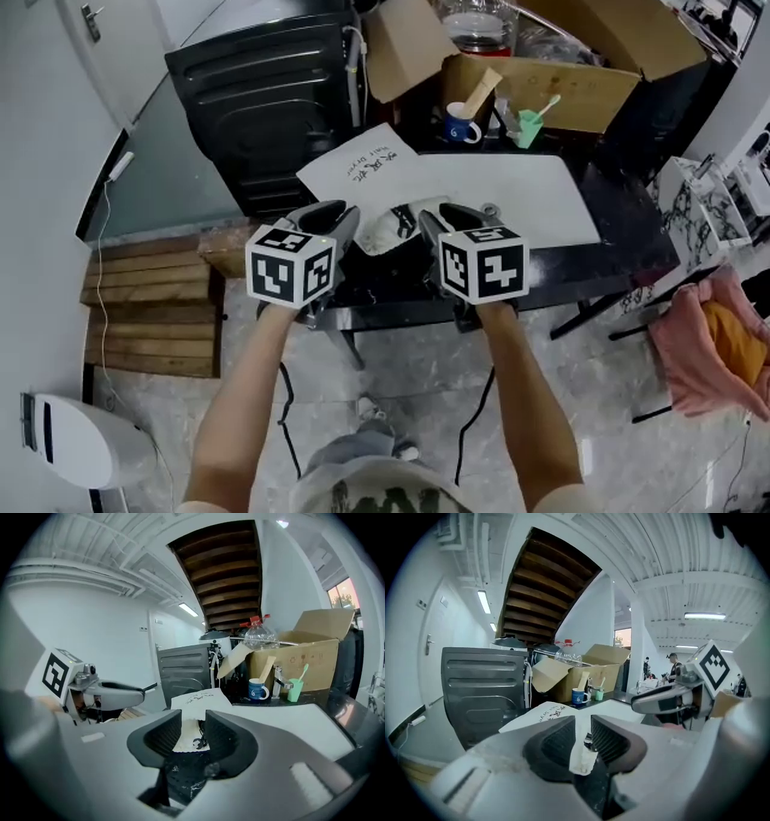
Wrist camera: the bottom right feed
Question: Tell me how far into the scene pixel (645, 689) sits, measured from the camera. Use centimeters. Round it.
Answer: 136 centimeters.

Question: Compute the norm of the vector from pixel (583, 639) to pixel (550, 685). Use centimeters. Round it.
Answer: 124 centimeters.

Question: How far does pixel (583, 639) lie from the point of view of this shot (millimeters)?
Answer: 1536 millimeters.

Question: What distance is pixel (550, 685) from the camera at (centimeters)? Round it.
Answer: 48 centimeters.

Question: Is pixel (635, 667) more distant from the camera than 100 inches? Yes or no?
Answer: No.

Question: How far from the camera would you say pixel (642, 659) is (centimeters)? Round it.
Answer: 153 centimeters.

